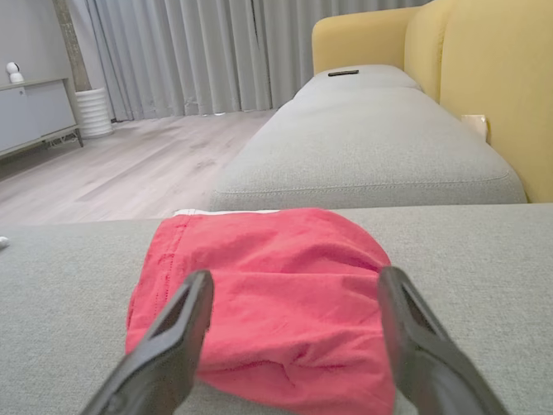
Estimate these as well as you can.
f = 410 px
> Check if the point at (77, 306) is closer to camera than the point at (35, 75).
yes
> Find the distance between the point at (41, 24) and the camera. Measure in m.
Looks like 3.35 m.
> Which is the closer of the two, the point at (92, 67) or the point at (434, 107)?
The point at (434, 107) is nearer the lens.
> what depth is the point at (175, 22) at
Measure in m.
3.81 m from the camera.
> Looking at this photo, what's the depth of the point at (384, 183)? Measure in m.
It's about 0.67 m away.
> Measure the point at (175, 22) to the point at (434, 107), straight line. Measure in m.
Straight line: 3.28 m.
